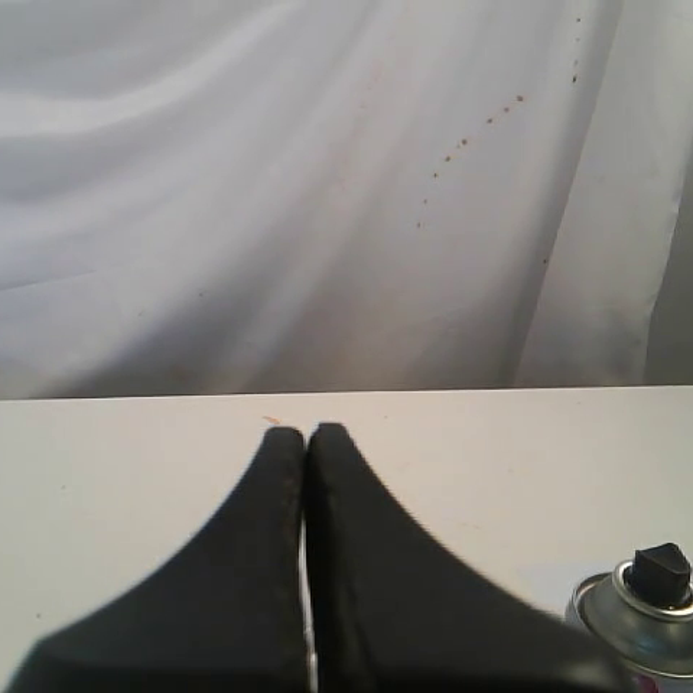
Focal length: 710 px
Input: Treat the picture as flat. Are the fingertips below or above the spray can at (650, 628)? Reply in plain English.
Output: In the picture, the fingertips are above the spray can at (650, 628).
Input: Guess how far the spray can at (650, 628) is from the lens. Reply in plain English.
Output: That's 33.7 centimetres.
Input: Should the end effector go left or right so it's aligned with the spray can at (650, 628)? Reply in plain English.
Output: Pretty sure it's right.
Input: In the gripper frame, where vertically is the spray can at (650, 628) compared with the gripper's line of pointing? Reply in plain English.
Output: Nudge it 18.5 centimetres down.
